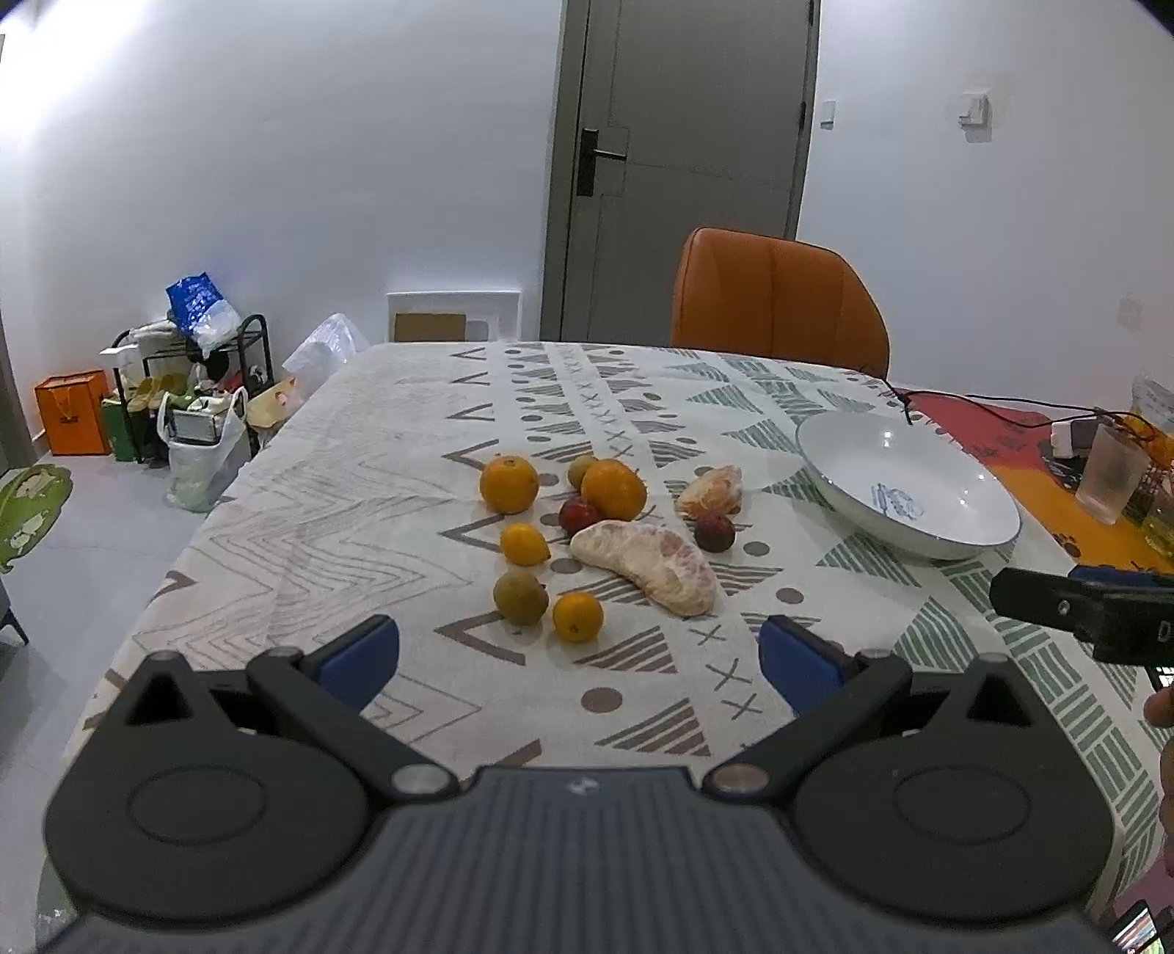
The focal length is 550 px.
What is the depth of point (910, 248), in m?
1.168
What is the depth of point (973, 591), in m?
0.315
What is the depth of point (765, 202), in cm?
167.8
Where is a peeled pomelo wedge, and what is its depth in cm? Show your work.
Location: (650, 563)
Endpoints: (592, 526), (717, 597)
Size in pixels = √((717 − 592)² + (597 − 526)²) = 144 px
Real size ≈ 8.5 cm
Depth = focal length × real size / size in pixels = 550 × 8.5 / 144 = 32.5 cm
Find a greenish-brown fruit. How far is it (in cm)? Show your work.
Location: (521, 598)
Endpoints: (502, 575), (538, 622)
Size in pixels = √((538 − 502)² + (622 − 575)²) = 59 px
Real size ≈ 3.0 cm
Depth = focal length × real size / size in pixels = 550 × 3.0 / 59 = 28.0 cm
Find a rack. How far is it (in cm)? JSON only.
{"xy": [191, 382], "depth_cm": 154.7}
